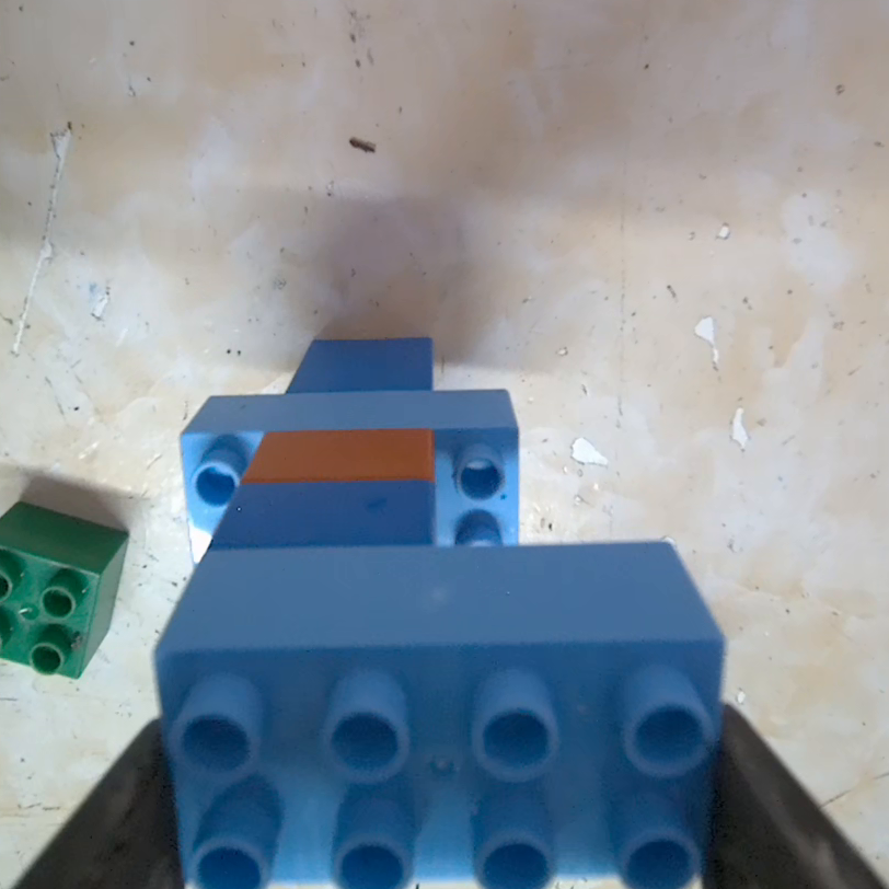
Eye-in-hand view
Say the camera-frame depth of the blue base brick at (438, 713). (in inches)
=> ~3.2 inches
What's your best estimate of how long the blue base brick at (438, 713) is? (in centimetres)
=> ~6.0 centimetres
